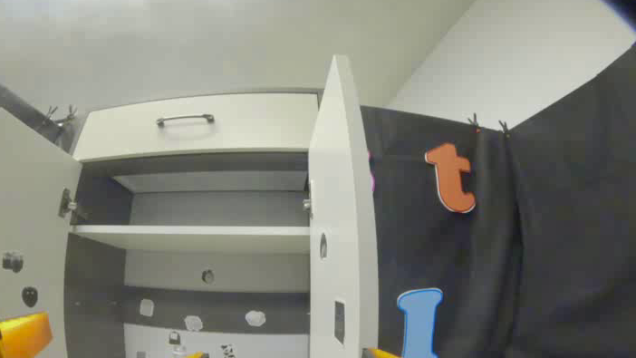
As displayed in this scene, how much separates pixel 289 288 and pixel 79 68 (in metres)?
2.404

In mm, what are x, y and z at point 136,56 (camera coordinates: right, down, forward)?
(-1264, -1118, 1685)

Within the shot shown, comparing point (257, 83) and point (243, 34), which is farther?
point (257, 83)

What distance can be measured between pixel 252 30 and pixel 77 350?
2087 millimetres

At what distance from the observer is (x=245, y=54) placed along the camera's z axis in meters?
1.950

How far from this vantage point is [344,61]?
0.310 m

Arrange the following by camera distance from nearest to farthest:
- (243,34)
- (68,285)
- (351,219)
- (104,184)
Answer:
(351,219), (68,285), (104,184), (243,34)

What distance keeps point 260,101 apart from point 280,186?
250 millimetres

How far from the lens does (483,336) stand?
2.297 ft

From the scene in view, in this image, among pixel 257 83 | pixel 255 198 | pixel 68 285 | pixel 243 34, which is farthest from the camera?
pixel 257 83

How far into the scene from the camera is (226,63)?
2011 mm

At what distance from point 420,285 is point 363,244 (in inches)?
26.36

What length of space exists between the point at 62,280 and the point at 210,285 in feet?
1.250

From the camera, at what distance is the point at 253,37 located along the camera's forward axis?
5.896 feet

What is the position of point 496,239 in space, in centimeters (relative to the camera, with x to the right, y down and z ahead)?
(60.9, 19.4, 82.9)

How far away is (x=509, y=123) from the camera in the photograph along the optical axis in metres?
1.118

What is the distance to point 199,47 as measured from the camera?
1782mm

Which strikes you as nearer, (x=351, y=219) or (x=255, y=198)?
(x=351, y=219)

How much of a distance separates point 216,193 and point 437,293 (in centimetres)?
71.9

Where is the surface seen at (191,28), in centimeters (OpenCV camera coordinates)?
(-77.6, -120.2, 159.0)

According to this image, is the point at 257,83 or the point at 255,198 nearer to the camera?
the point at 255,198

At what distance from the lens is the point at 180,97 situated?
0.574 metres

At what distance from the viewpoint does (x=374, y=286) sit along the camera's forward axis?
0.199m
